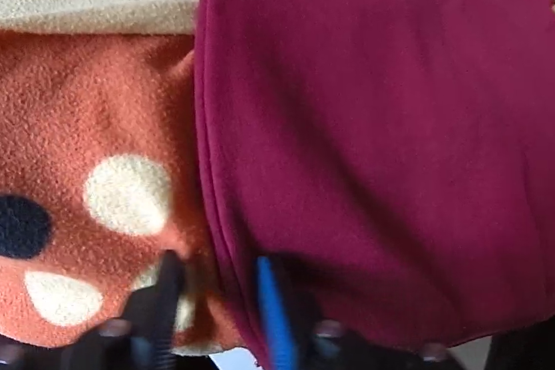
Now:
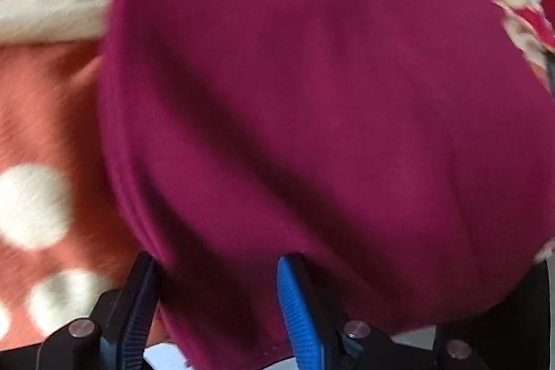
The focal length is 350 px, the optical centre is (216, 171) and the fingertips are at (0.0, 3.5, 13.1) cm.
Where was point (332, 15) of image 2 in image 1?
[412, 19]
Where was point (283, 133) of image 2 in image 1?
[374, 131]
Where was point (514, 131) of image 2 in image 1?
out of view
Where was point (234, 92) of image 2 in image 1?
[326, 90]
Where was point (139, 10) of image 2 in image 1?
[228, 7]
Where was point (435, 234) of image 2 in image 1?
[509, 241]
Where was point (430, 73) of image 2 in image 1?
[504, 79]
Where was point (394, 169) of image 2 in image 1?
[474, 174]
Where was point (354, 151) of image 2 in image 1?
[439, 155]
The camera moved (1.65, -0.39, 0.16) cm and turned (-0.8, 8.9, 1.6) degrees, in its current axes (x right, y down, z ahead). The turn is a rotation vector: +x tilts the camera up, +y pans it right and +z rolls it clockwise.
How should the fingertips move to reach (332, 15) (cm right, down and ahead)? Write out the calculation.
Match in image 1: (412, 19)
Lens distortion: too large to triangulate
Estimated depth: about 17.0 cm
Right of the camera: about 6.3 cm
Down from the camera: about -8.5 cm
Offset = (right, down, depth) - fingertips = (6.3, -8.5, 17.0) - (0.0, 3.5, 13.1) = (6.3, -12.0, 3.9) cm
Between the fingers? no
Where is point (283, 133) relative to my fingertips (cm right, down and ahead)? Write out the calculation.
Match in image 1: (374, 131)
Lens distortion: too large to triangulate
Estimated depth: about 14.3 cm
Right of the camera = (x - centre x) * depth / focal length = (283 - 216) * 14.3 / 350 = 2.7 cm
Down from the camera = (y - centre y) * depth / focal length = (133 - 171) * 14.3 / 350 = -1.6 cm
Offset = (right, down, depth) - fingertips = (2.7, -1.6, 14.3) - (0.0, 3.5, 13.1) = (2.7, -5.1, 1.2) cm
Between the fingers? no
